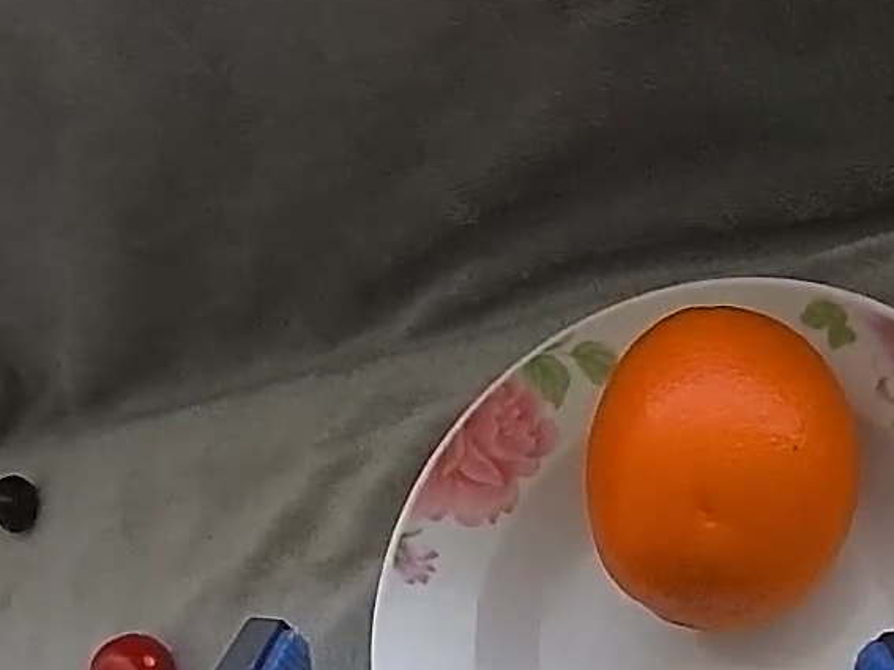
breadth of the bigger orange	6 centimeters.
